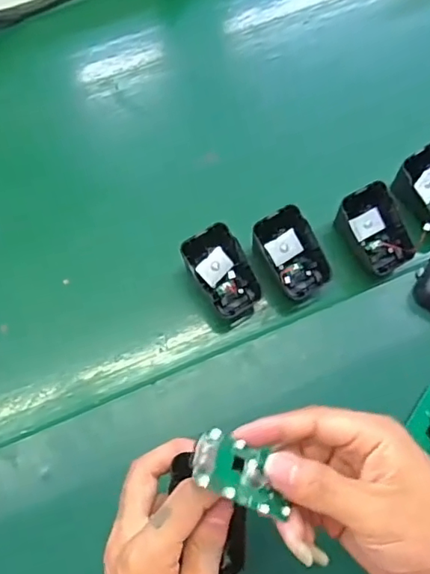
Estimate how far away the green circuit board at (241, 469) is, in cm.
28.1
